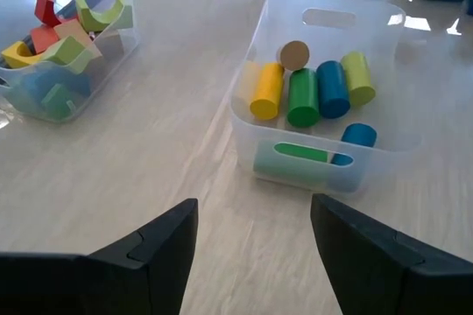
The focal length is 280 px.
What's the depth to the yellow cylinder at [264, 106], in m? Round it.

about 0.29 meters

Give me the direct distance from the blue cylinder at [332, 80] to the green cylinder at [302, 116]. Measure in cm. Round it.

about 5 centimeters

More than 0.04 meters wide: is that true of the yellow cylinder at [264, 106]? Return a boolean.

false

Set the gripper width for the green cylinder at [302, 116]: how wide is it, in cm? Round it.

about 3 centimeters

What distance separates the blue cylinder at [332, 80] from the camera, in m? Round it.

about 0.29 meters

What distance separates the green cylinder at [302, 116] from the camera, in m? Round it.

about 0.28 meters

